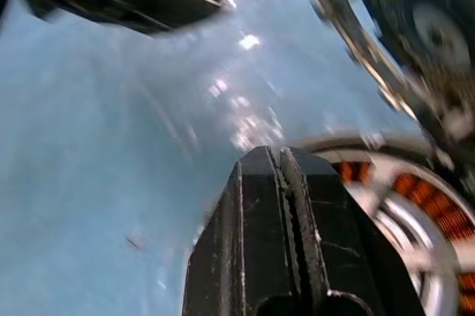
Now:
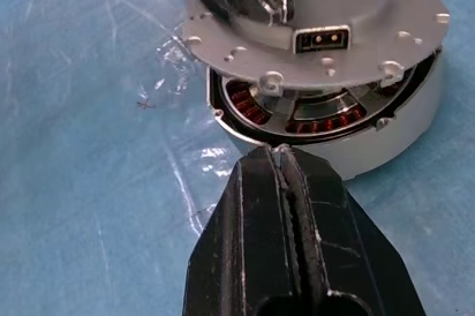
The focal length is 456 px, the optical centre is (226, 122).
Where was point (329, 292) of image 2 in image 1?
on the gripper
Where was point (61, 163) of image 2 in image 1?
[32, 305]
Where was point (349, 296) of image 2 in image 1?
on the gripper
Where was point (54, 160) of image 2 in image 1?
[26, 299]
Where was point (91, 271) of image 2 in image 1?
out of view
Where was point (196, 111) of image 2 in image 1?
hidden
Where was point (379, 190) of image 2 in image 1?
out of view
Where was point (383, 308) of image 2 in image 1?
on the gripper
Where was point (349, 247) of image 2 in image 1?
on the gripper
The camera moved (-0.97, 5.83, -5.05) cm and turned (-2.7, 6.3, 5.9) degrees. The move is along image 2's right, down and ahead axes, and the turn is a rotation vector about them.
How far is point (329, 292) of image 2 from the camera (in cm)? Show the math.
Same point in image 1: it moves with the camera, so can't triangulate
Estimated depth ≈ 5.8 cm
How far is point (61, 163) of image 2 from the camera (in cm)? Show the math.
Same point in image 1: (32, 305)
Lens distortion: small
With the camera's turn undone = (32, 305) rotated by (2.7, -6.3, -5.9) degrees = (-6, 311)
Shift in y = 311 − 163 = 148 px
Pixels from centre = 311 − 122 = 189 px
Depth = (focal length × move down − pixels from centre × move ahead) / shift = (456 × 5.83 − 189 × (-5.05)) / 148 = (2658.48 − (-954.45)) / 148 = 3612.93 / 148 = 24.4 cm
